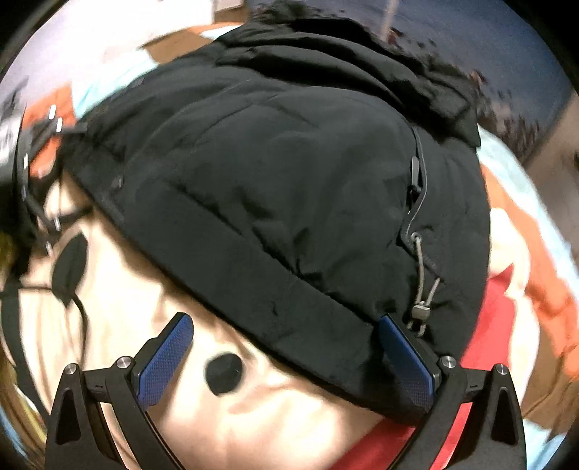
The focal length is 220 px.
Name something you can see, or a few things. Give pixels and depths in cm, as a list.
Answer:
- drawcord (422, 289): 10.5 cm

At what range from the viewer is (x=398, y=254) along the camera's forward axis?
11.5 cm

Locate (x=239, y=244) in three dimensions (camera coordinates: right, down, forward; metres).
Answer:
(-0.024, -0.003, 0.112)

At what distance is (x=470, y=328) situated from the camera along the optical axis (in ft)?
0.30

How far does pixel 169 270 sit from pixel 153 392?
6.4 centimetres

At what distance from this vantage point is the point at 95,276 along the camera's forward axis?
0.12 metres

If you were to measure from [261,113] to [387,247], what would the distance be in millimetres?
121

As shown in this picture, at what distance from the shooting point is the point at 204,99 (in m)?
0.15

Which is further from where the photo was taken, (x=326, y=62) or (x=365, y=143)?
(x=326, y=62)

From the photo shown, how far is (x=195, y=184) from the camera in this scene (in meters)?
0.12

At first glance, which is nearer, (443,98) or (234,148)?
(234,148)

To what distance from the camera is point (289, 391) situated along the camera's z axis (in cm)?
10.1

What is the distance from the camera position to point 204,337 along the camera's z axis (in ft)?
0.36

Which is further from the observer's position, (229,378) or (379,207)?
(379,207)

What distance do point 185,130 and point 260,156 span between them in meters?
0.07

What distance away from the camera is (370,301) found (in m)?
0.10

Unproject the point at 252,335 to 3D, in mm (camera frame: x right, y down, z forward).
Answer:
(-18, 44, 108)

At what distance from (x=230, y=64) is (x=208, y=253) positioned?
27.6cm
